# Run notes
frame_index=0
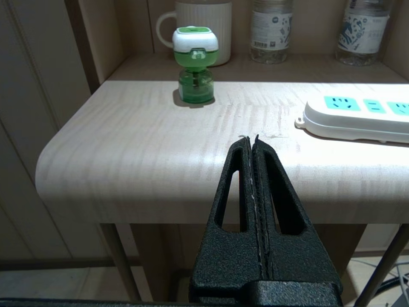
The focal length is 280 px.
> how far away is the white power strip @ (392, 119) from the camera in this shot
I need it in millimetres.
approx. 255 millimetres
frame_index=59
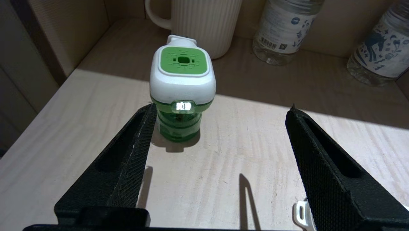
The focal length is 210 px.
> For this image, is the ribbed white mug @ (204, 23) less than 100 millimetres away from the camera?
no
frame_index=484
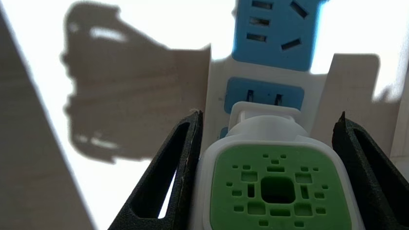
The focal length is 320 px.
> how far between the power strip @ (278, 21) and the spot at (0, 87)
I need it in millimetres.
approx. 156 millimetres
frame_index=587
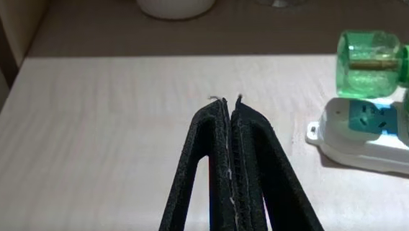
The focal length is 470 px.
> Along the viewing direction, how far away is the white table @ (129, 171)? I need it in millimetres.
approx. 348 millimetres
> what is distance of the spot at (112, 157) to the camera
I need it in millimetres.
approx. 358 millimetres
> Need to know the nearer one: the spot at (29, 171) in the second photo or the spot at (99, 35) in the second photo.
the spot at (29, 171) in the second photo
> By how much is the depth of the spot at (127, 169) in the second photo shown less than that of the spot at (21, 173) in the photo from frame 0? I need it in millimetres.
729 millimetres
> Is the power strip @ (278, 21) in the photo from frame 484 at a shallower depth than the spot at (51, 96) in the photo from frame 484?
yes
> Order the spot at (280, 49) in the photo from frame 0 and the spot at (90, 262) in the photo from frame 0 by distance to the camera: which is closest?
the spot at (280, 49) in the photo from frame 0
